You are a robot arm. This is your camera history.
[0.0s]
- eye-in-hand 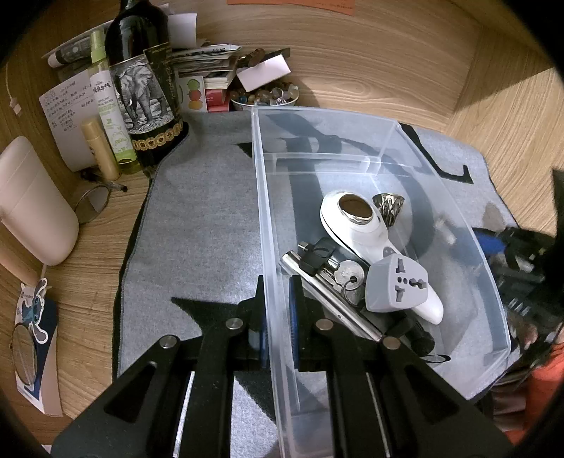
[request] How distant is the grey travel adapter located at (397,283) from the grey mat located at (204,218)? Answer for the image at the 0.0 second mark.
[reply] approximately 17.2 cm
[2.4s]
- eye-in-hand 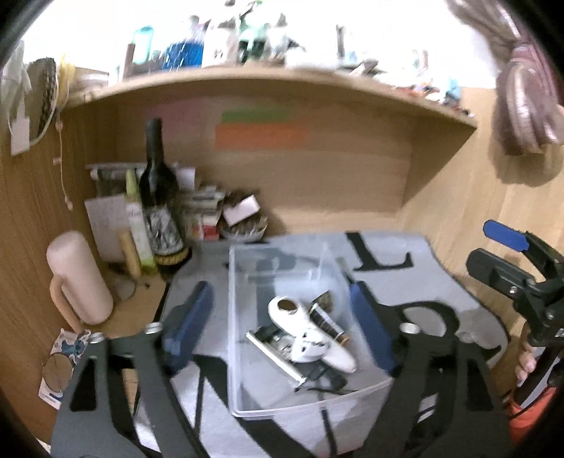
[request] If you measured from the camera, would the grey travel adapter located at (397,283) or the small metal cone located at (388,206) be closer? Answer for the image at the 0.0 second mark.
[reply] the grey travel adapter
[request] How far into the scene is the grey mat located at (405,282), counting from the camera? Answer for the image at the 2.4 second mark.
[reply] approximately 39.1 cm
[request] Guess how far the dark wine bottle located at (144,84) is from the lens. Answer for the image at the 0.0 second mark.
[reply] approximately 14.0 cm
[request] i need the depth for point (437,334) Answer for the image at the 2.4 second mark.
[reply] approximately 26.3 cm
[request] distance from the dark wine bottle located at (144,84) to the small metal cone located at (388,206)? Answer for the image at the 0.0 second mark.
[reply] approximately 26.6 cm
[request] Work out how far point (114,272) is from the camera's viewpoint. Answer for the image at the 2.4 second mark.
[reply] approximately 36.2 cm
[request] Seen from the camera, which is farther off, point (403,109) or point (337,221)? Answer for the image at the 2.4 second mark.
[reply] point (337,221)
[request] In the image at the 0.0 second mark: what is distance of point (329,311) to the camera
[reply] approximately 14.9 cm
